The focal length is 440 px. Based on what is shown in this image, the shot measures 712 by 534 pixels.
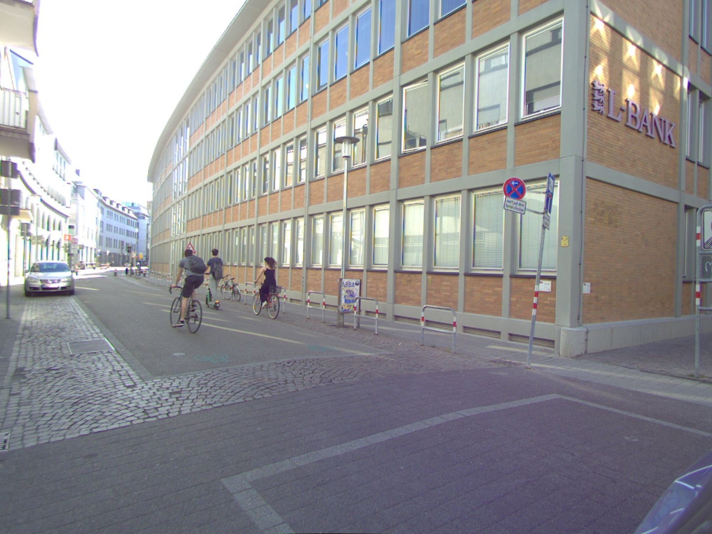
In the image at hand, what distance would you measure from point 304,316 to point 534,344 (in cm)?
659

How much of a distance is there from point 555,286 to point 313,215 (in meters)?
9.90

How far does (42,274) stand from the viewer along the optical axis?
1762cm

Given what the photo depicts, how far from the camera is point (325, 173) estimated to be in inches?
629

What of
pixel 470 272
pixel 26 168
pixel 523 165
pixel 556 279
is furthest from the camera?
pixel 26 168

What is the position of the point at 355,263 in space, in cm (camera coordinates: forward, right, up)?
(1473, -3, 13)

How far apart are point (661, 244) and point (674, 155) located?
7.75 feet

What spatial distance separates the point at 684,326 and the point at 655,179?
3688 mm

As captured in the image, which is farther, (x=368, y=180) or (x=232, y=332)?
(x=368, y=180)

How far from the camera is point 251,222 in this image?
71.1 feet

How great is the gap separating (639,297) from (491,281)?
3.49 meters

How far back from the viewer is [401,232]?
12857 mm

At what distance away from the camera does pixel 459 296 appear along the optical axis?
1104 centimetres

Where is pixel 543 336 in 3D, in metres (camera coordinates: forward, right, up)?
(9.32, 3.85, -1.37)

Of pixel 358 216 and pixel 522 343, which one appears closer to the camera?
pixel 522 343

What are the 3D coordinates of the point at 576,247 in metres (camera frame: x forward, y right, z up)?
(8.75, 4.26, 0.36)

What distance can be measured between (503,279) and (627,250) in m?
2.81

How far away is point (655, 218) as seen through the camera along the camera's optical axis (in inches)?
433

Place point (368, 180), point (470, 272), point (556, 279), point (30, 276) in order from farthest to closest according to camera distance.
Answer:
point (30, 276)
point (368, 180)
point (470, 272)
point (556, 279)

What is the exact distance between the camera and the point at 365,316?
13.5 metres

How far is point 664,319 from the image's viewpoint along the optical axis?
35.2 ft

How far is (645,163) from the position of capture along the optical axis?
10.6m

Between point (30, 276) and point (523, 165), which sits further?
point (30, 276)
